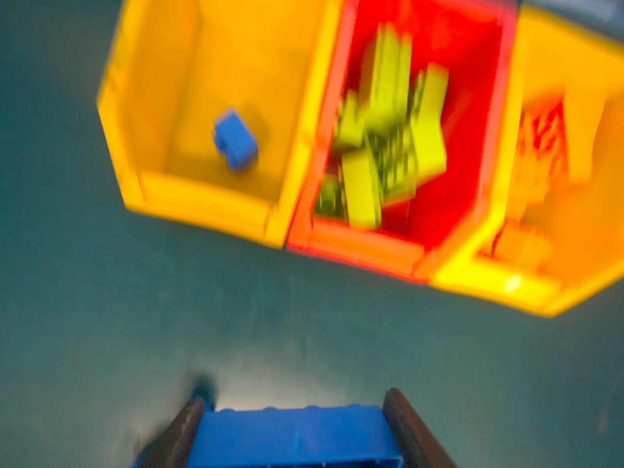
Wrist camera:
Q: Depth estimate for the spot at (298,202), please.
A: 6.9 inches.
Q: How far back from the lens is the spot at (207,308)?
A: 8.3 inches.
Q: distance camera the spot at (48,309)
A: 7.3 inches.
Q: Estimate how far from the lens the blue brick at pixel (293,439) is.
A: 2.7 inches.
